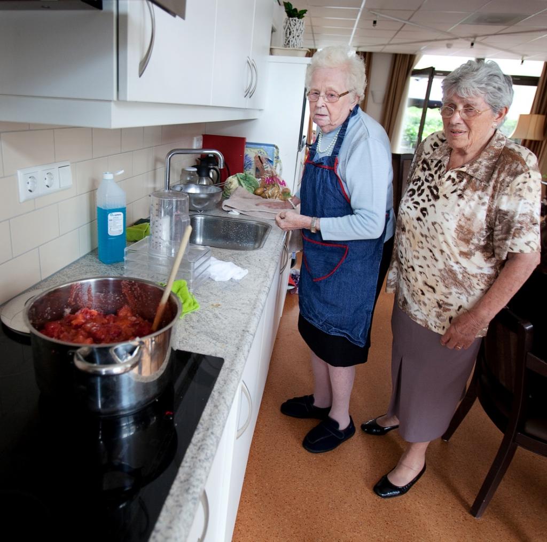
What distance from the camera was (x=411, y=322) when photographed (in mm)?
1511

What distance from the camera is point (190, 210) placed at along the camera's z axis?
199 cm

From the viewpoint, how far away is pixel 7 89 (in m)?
0.85

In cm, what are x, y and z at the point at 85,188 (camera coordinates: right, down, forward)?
(-58, -25, 133)

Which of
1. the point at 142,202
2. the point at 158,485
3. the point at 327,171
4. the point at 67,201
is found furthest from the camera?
the point at 142,202

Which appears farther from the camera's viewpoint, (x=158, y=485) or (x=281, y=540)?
(x=281, y=540)

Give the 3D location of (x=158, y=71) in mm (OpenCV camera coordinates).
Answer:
(-248, -431, 932)

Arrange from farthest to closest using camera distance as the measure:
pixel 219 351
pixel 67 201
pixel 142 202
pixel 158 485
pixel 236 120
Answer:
pixel 236 120, pixel 142 202, pixel 67 201, pixel 219 351, pixel 158 485

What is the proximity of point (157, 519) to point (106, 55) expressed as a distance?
77 cm

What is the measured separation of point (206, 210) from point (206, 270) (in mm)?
754

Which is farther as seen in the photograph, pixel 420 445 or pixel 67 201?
pixel 420 445

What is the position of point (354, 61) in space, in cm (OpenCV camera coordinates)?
(27, -69, 143)

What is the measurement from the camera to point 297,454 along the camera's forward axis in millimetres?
1833

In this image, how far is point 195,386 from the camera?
0.83m

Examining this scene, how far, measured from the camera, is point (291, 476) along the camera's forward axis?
172 centimetres

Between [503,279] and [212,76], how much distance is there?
1.04 m

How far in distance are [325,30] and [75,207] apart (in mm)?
5254

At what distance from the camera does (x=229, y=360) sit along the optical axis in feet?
3.04

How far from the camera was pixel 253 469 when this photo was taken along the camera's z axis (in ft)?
5.69

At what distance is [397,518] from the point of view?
1.59 meters

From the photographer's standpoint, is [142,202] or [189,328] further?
[142,202]

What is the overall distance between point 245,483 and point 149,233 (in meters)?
1.01

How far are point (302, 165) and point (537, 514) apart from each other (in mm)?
2233
